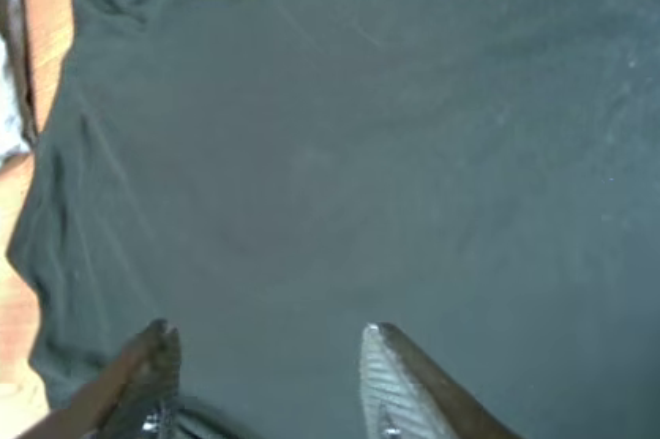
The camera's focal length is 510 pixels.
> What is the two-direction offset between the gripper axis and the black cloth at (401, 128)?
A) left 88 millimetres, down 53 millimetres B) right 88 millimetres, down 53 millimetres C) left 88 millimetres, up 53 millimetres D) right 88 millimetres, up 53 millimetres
B
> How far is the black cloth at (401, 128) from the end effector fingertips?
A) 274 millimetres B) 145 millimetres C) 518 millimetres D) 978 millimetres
A
